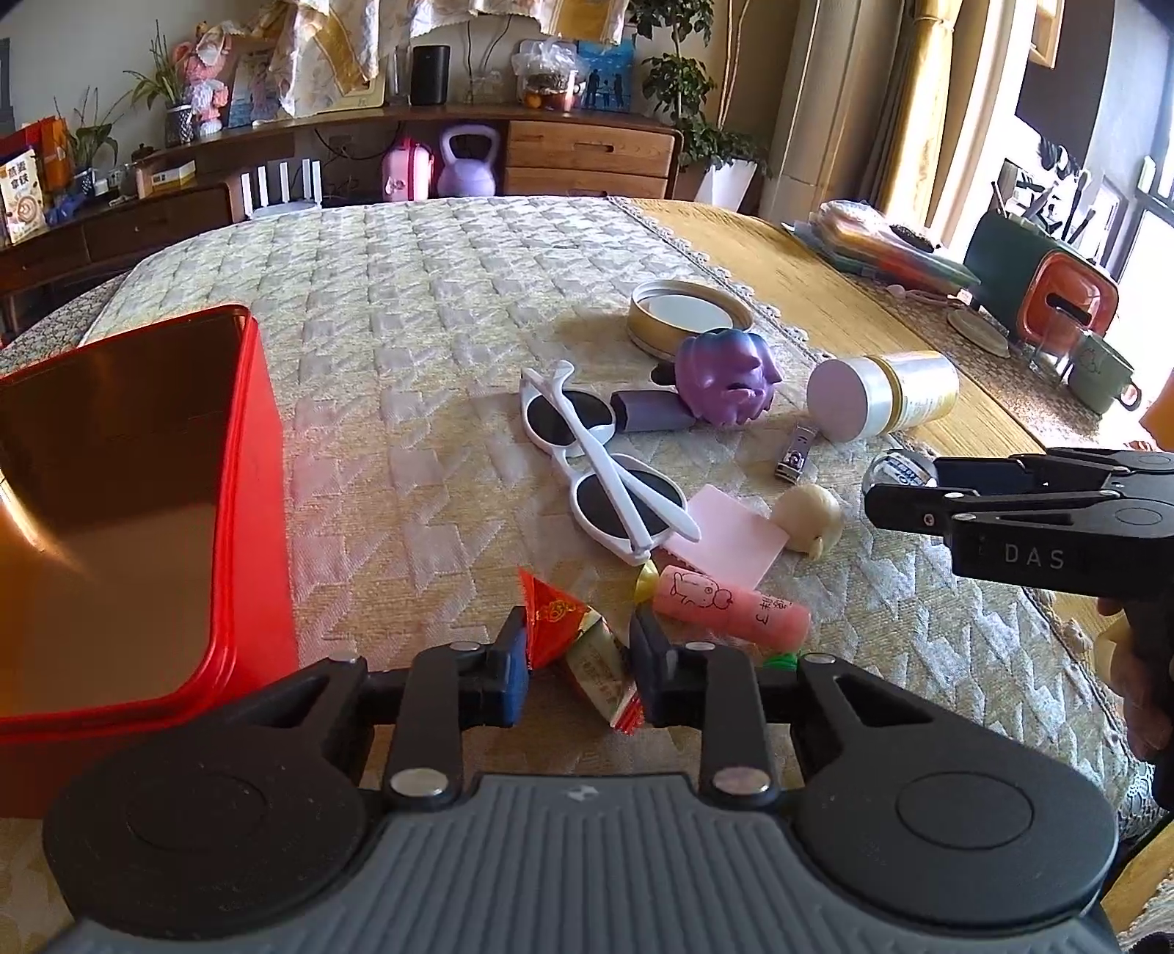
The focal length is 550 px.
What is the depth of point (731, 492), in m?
0.23
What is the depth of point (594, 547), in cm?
20.3
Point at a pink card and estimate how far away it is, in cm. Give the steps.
Pixel: (739, 544)
Endpoints: (697, 523), (769, 567)
Apparent span = sqrt((769 - 697)^2 + (567 - 523)^2) = 84 px
Actual span ≈ 3.2 cm
Distance from the camera = focal length * actual span / apparent span = 550 * 3.2 / 84 = 21.0 cm
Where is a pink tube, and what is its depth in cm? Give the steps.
Pixel: (776, 624)
Endpoints: (724, 632), (738, 587)
Apparent span = sqrt((738 - 724)^2 + (632 - 587)^2) = 47 px
Actual span ≈ 1.5 cm
Distance from the camera = focal length * actual span / apparent span = 550 * 1.5 / 47 = 17.6 cm
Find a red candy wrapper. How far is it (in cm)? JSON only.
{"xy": [564, 627], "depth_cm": 14.5}
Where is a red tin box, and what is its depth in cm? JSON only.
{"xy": [144, 574], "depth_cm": 16.1}
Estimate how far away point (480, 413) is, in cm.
25.3
